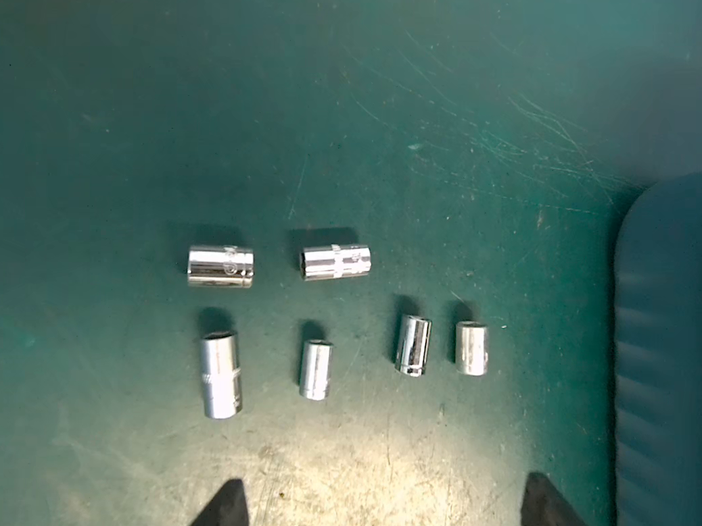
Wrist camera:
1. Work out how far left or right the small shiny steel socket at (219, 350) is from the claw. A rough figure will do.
left by 6cm
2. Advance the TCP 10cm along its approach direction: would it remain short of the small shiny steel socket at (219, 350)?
nope
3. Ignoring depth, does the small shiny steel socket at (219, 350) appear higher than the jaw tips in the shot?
yep
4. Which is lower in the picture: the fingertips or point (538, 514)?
point (538, 514)
